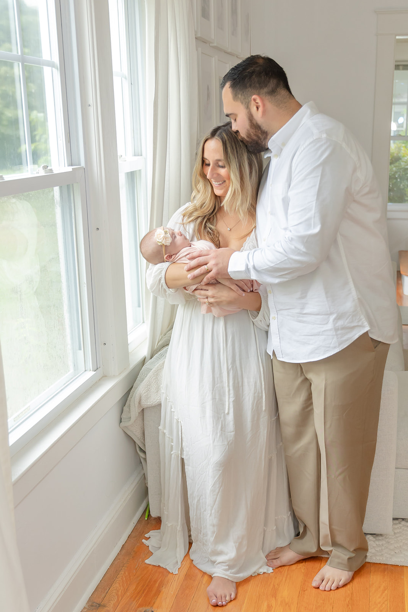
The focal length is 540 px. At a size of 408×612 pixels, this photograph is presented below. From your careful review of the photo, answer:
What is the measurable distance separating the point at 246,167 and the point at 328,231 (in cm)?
49

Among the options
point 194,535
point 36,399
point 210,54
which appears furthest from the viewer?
point 210,54

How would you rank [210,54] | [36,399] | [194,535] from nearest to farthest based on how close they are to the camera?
1. [36,399]
2. [194,535]
3. [210,54]

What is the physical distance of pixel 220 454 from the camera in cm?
194

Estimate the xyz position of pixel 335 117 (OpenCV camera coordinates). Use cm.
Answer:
(111, -159, 454)

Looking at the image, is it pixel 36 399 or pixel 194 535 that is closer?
pixel 36 399

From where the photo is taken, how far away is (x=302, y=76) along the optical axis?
448 cm

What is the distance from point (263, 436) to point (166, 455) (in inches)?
16.2

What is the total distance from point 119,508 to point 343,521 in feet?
2.89

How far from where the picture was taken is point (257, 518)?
203cm

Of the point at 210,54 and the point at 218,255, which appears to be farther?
the point at 210,54

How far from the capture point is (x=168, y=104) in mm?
2258

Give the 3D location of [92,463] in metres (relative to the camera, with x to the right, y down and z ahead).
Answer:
(-0.41, 0.58, 1.97)

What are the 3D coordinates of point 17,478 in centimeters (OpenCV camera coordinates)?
(-50, 46, 144)

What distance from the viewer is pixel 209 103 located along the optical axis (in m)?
2.89

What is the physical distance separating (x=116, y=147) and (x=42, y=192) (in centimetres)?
44

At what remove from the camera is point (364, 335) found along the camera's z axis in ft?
5.87

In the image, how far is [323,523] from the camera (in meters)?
2.01

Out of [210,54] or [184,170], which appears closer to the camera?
[184,170]

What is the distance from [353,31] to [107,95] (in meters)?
3.30

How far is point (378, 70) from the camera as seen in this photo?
4.44 m

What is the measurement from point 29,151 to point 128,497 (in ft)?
4.72

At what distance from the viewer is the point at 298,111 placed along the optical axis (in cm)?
176
